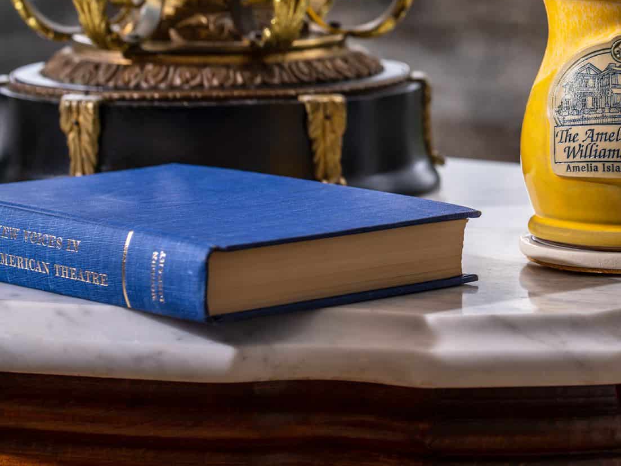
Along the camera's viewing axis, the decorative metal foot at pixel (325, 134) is 1010 millimetres out.
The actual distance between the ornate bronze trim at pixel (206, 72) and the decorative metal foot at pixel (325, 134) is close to 67 millimetres.
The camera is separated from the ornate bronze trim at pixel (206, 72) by 1009 millimetres.
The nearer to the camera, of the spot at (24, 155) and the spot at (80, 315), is the spot at (80, 315).
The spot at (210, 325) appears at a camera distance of 782 millimetres.
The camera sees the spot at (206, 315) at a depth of 758 millimetres.
